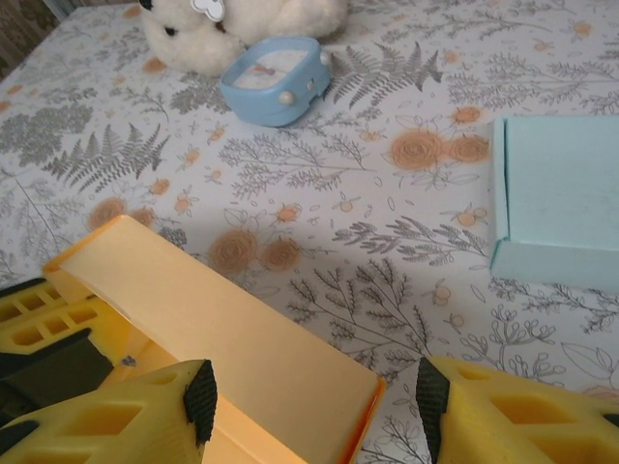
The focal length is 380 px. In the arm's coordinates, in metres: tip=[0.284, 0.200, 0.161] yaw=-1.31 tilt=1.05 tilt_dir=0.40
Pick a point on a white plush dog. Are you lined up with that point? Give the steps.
White plush dog: at (186, 39)
Going straight down, the gripper lands at: (350, 408)
Error right in the image ≈ -0.155 m
Error up in the image ≈ 0.373 m
Image right, in the arm's axes = (cos(yaw), sin(yaw)) = (cos(-1.31), sin(-1.31)) = (0.258, -0.966)
Image up, in the arm's axes = (-sin(yaw), cos(yaw)) = (0.966, 0.258)
Move = error right × image right + error up × image up = -0.155 × (0.258, -0.966) + 0.373 × (0.966, 0.258) = (0.320, 0.246) m
Goal = tip + move = (0.284, 0.200) + (0.320, 0.246) = (0.604, 0.446) m
Distance to move = √(0.320² + 0.246²) = 0.404 m
Lined up (within 0.02 m)? 0.404 ≥ 0.02, so no
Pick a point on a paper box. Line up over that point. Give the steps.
Paper box: at (297, 403)
Going straight down, the gripper lands at: (350, 408)
Error right in the image ≈ -0.018 m
Error up in the image ≈ 0.003 m
Image right, in the arm's axes = (cos(yaw), sin(yaw)) = (cos(-1.31), sin(-1.31)) = (0.258, -0.966)
Image up, in the arm's axes = (-sin(yaw), cos(yaw)) = (0.966, 0.258)
Move = error right × image right + error up × image up = -0.018 × (0.258, -0.966) + 0.003 × (0.966, 0.258) = (-0.002, 0.018) m
Goal = tip + move = (0.284, 0.200) + (-0.002, 0.018) = (0.282, 0.218) m
Distance to move = √((-0.002)² + 0.018²) = 0.018 m
Lined up before the move (within 0.02 m)? 0.018 < 0.02, so yes
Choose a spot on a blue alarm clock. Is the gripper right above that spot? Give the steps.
Blue alarm clock: at (272, 84)
Going straight down, the gripper lands at: (350, 408)
Error right in the image ≈ -0.060 m
Error up in the image ≈ 0.285 m
Image right, in the arm's axes = (cos(yaw), sin(yaw)) = (cos(-1.31), sin(-1.31)) = (0.258, -0.966)
Image up, in the arm's axes = (-sin(yaw), cos(yaw)) = (0.966, 0.258)
Move = error right × image right + error up × image up = -0.060 × (0.258, -0.966) + 0.285 × (0.966, 0.258) = (0.260, 0.131) m
Goal = tip + move = (0.284, 0.200) + (0.260, 0.131) = (0.544, 0.331) m
Distance to move = √(0.260² + 0.131²) = 0.291 m
Lined up (within 0.02 m)? 0.291 ≥ 0.02, so no
